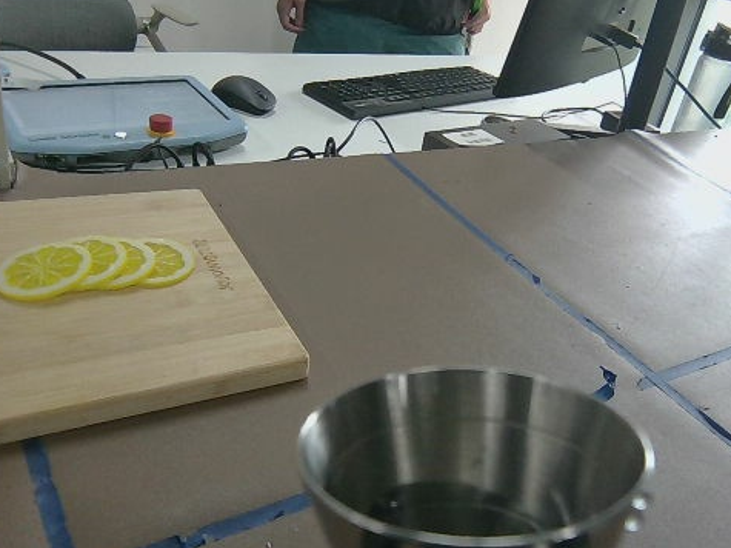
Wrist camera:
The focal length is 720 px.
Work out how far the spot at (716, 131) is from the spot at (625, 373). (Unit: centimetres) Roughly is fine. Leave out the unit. 72
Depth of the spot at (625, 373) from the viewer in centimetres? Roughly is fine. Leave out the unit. 51
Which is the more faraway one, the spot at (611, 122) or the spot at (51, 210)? spot at (611, 122)
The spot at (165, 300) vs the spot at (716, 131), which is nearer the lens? spot at (165, 300)
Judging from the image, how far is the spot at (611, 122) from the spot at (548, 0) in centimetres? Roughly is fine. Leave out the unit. 39
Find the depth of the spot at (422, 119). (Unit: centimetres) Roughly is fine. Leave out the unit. 121
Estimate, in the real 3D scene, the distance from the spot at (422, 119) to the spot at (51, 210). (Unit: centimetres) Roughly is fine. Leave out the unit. 77
